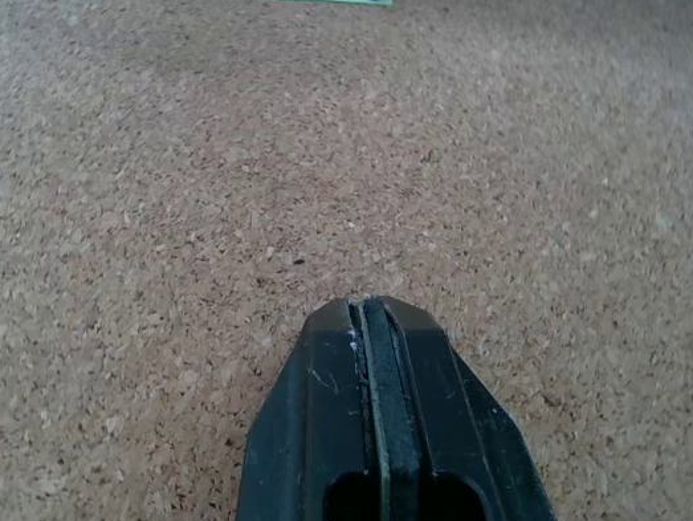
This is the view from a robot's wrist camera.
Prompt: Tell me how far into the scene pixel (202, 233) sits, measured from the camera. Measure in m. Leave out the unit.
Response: 0.115

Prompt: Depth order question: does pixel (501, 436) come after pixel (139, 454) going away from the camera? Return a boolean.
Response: false

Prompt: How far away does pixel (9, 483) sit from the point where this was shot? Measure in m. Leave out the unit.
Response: 0.083

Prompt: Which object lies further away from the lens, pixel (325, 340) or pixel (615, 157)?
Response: pixel (615, 157)

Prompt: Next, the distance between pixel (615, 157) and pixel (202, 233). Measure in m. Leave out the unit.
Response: 0.111

